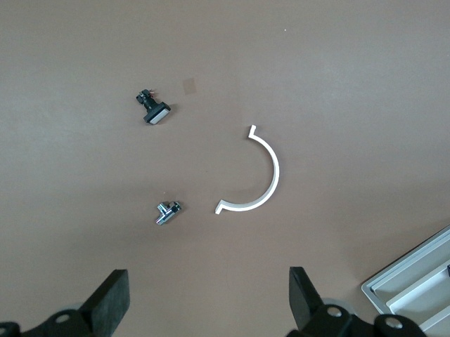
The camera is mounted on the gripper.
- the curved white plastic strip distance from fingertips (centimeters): 39.1
